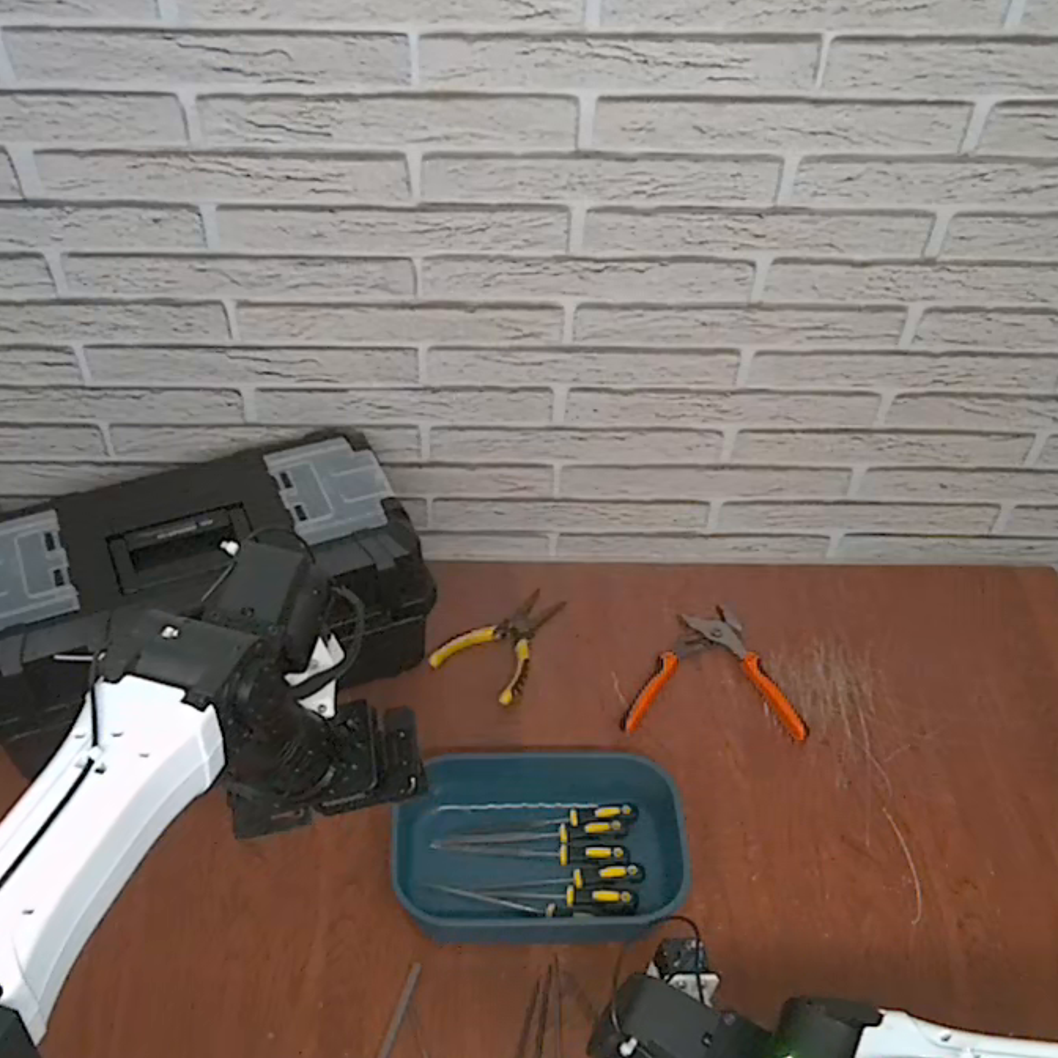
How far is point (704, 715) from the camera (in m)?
1.117
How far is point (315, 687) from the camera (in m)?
0.729
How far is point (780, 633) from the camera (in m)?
1.177
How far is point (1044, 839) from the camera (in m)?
1.025
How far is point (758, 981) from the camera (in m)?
0.934
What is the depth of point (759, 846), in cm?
101.5
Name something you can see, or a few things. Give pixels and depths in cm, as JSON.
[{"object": "yellow handled pliers", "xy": [521, 624], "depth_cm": 117.3}, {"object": "orange handled pliers", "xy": [699, 636], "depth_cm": 116.3}]
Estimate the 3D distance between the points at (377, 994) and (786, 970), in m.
0.338
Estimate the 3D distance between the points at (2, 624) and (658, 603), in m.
0.638
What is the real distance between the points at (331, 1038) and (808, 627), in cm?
63.2
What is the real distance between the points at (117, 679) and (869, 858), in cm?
70.1
